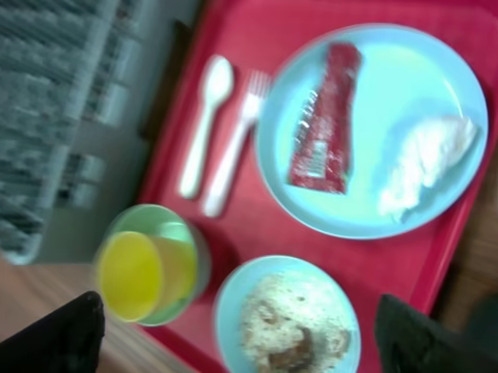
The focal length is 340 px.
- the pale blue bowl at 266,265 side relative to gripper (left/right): Right
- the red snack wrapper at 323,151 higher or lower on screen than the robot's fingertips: Higher
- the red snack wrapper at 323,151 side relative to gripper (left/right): Right
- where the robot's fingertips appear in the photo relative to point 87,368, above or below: Above
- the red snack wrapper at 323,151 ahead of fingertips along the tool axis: 22cm
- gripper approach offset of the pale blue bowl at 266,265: 17cm
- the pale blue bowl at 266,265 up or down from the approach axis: Down
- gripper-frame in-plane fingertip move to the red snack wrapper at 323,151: Right by 8cm / down by 3cm
